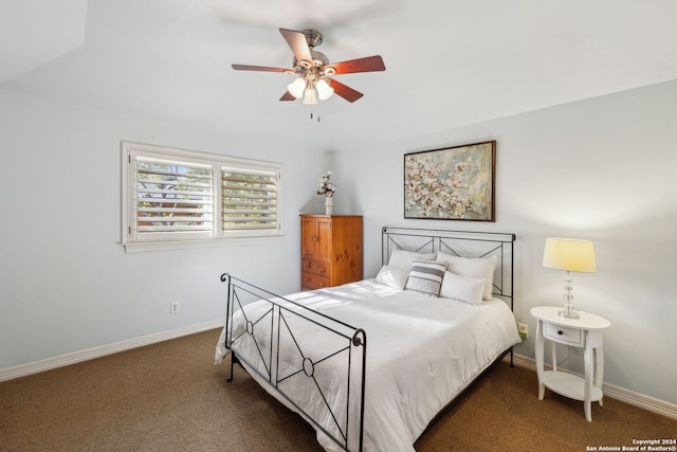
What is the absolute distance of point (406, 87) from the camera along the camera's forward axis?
298cm

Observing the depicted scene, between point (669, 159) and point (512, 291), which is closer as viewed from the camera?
point (669, 159)

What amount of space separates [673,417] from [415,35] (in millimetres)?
3342

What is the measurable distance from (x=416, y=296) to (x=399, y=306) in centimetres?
37

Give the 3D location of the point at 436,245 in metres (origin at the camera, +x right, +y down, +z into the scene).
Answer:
(1.18, 0.23, 3.60)

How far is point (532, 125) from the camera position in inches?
111

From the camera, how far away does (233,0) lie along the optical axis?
5.84ft

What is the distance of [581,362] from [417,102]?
2.88 metres

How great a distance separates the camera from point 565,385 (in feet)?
7.70

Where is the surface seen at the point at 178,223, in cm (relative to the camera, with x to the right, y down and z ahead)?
(-188, -2, 349)

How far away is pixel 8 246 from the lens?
2584 millimetres

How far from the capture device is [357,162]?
452 centimetres

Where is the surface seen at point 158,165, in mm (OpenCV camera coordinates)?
(-2024, -676, 3340)

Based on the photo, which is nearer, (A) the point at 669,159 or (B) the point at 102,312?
(A) the point at 669,159

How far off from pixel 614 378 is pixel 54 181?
519cm

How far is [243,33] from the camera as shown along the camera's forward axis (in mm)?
2105

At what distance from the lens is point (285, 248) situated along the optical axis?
4461 millimetres

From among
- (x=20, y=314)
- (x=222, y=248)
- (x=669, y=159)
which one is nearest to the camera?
(x=669, y=159)

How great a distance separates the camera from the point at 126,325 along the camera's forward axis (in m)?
3.17

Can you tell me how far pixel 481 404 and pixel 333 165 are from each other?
3.73 m

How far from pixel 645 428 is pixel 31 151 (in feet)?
17.5

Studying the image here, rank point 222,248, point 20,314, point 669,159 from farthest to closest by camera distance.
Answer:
point 222,248 → point 20,314 → point 669,159

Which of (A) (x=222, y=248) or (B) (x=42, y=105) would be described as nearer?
(B) (x=42, y=105)
